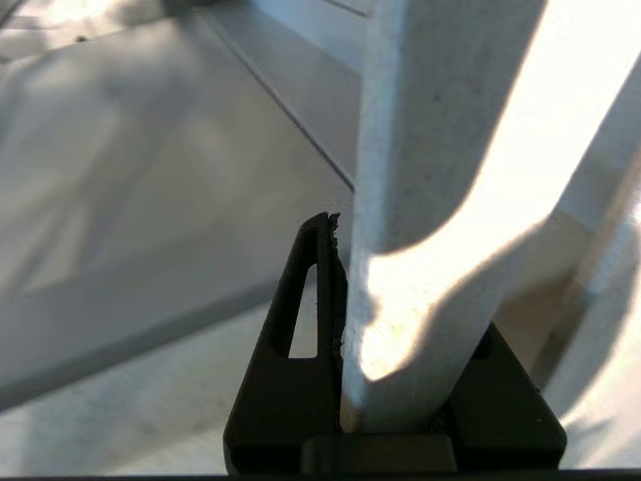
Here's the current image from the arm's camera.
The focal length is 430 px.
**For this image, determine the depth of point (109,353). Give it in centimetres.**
21.3cm

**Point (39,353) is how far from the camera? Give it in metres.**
0.218m

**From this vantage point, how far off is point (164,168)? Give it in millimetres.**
340mm

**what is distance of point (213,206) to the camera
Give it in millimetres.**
290mm

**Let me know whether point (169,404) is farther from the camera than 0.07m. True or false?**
True

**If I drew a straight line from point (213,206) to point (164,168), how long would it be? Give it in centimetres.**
7.9cm

